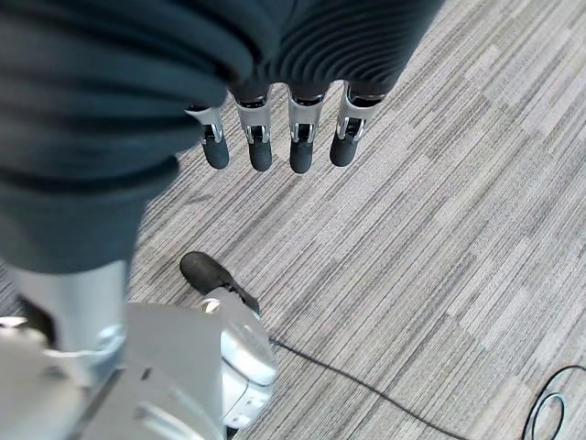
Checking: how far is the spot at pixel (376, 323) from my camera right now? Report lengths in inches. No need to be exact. Somewhere near 24 inches.
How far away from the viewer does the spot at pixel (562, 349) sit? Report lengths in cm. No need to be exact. I'd say 65 centimeters.
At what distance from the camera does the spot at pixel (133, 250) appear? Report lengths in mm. Roughly 70 millimeters.
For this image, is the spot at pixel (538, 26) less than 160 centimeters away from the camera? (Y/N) Y
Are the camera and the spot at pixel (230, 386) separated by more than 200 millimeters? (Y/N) Y
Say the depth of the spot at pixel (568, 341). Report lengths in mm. Close to 658 millimeters.
